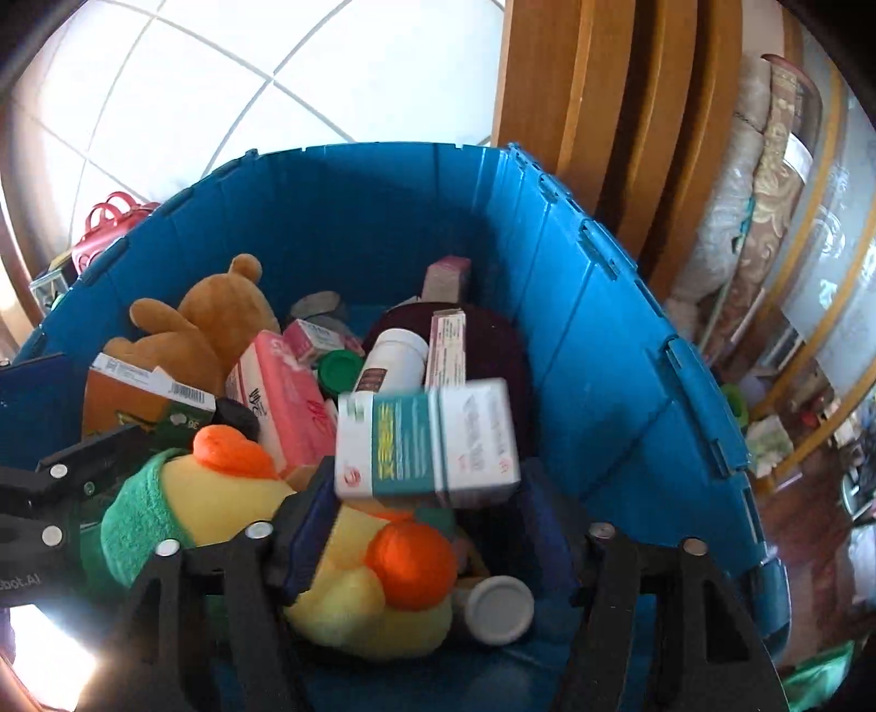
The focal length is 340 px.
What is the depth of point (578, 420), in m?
0.180
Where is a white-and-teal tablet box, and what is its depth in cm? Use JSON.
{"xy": [427, 438], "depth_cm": 9.9}
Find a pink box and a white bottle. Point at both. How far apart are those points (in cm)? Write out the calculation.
Pink box: at (285, 406), depth: about 19.1 cm
White bottle: at (395, 356), depth: about 23.0 cm
Difference in the image plane: about 7.1 cm
Depth difference = 23.0 - 19.1 = 3.9 cm
Distance = sqrt(difference in the image plane^2 + depth difference^2) = sqrt(7.1^2 + 3.9^2) = 8.1 cm
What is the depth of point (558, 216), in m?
0.221
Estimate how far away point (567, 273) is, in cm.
20.6
